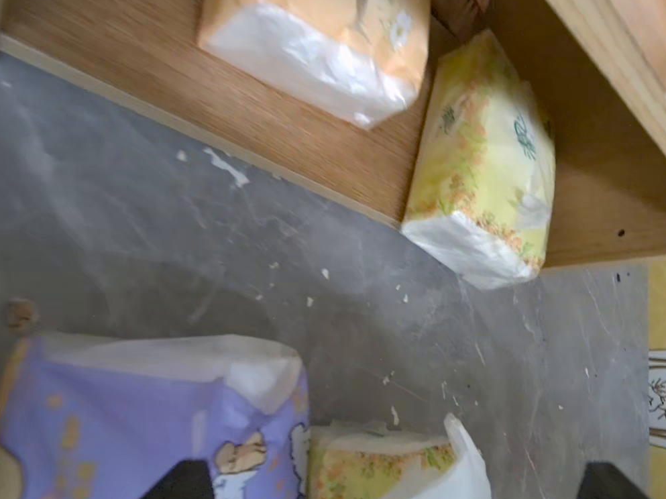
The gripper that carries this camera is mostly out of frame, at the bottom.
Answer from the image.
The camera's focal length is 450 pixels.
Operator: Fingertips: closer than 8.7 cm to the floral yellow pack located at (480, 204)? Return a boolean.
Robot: False
